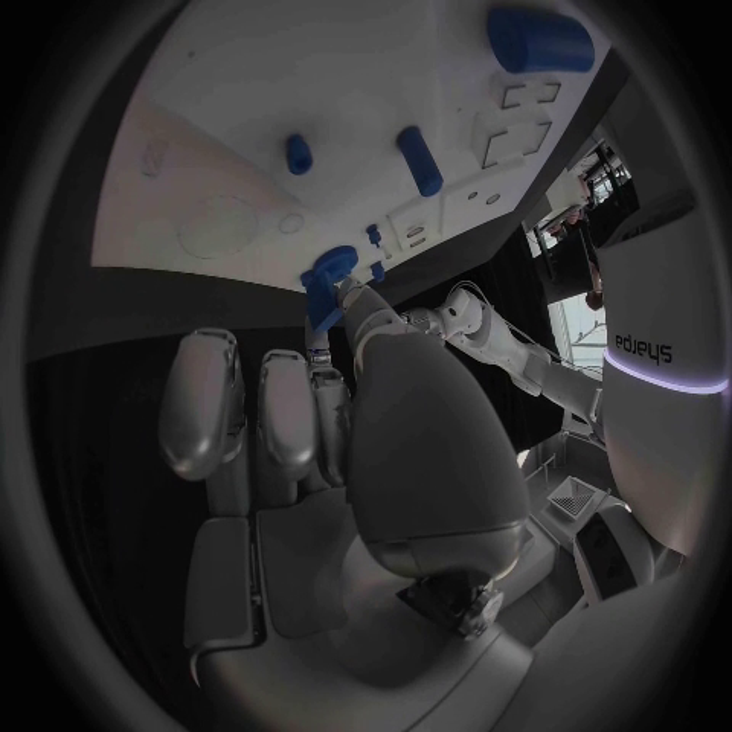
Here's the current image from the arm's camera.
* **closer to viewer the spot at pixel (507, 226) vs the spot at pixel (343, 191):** The spot at pixel (343, 191).
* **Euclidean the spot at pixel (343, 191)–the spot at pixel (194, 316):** 22.5 cm.
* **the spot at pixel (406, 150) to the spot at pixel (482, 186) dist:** 15.5 cm.
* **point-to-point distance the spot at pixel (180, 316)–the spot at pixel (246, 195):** 17.4 cm.
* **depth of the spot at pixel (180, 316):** 19.3 cm.
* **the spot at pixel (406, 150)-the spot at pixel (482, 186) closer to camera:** The spot at pixel (406, 150).
